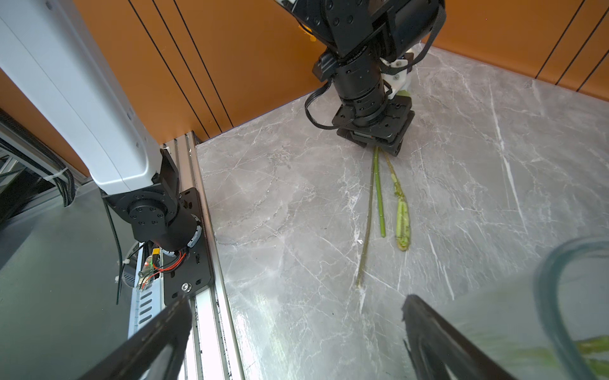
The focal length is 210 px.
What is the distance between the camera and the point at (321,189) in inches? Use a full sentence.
By my estimate, the point at (321,189) is 14.8 in from the camera.
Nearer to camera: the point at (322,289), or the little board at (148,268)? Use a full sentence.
Measured from the camera, the closer of the point at (322,289) and the little board at (148,268) is the point at (322,289).
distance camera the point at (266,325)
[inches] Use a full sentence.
The z-distance from the camera to the point at (266,325) is 10.4 in.
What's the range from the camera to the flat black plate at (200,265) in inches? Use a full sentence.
Along the camera's viewing axis, the flat black plate at (200,265) is 12.8 in out.
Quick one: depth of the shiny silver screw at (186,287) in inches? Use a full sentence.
Seen from the camera, the shiny silver screw at (186,287) lies at a depth of 11.9 in.
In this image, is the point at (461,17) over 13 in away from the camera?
yes
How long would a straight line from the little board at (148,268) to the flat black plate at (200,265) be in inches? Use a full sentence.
The flat black plate at (200,265) lies at a distance from the little board at (148,268) of about 3.8 in.
